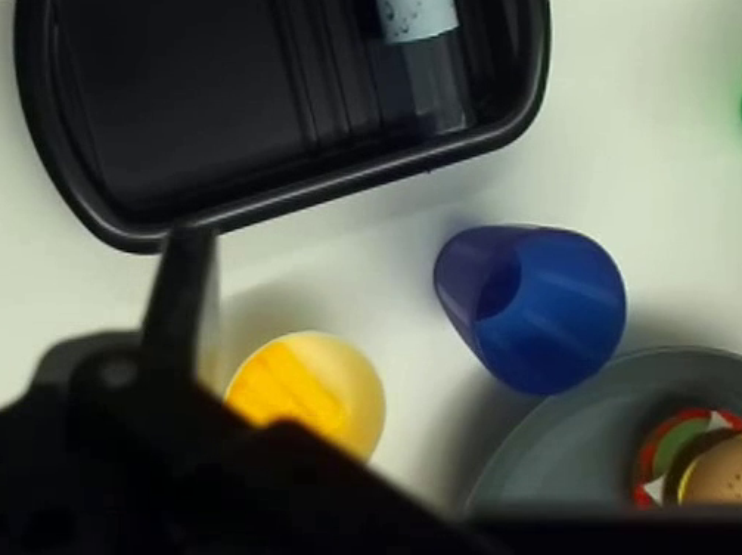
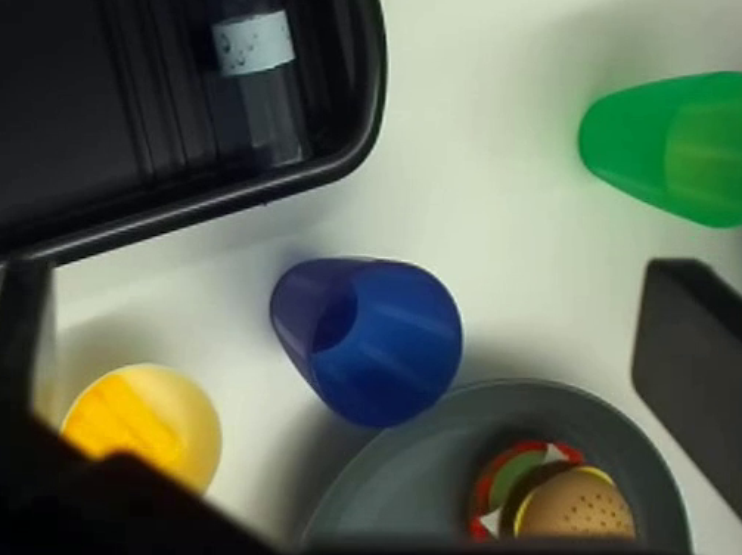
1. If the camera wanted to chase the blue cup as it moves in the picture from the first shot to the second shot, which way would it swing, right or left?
Left
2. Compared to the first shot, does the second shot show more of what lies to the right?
Yes
